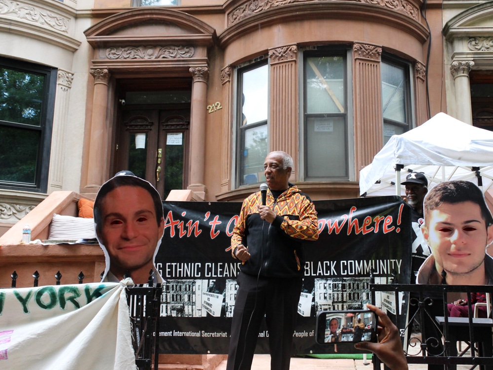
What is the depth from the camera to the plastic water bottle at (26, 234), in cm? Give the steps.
Edge pixels: (27, 223), (26, 243)
Physical size parallel to the image plane ≈ 26.4 cm
Apparent size = √((27 − 26)² + (243 − 223)²) = 20 px
Focal length ≈ 490 px
Distance from the camera = focal length × physical size ÷ apparent size = 490 × 26.4 ÷ 20 = 646.8 cm
